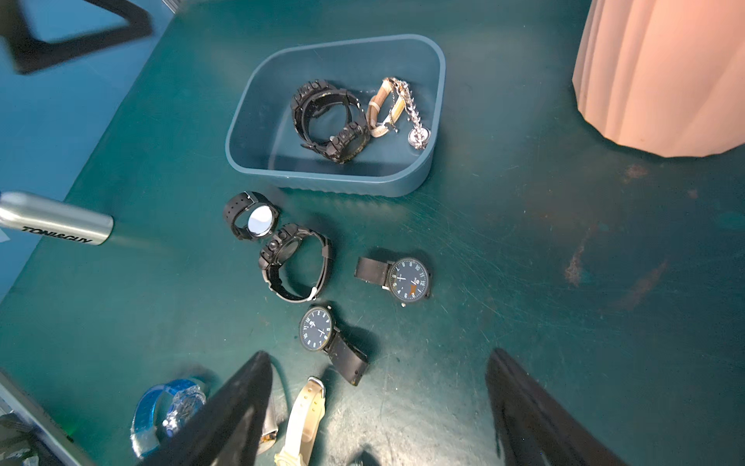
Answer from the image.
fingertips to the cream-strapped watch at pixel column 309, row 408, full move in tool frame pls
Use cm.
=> Left: 5.5 centimetres, down: 14.6 centimetres, forward: 7.2 centimetres.
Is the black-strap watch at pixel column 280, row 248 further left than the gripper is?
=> Yes.
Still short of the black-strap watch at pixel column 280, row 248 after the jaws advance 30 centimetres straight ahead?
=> No.
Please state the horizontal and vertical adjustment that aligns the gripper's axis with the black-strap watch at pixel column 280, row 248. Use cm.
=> Left: 9.5 centimetres, down: 5.3 centimetres.
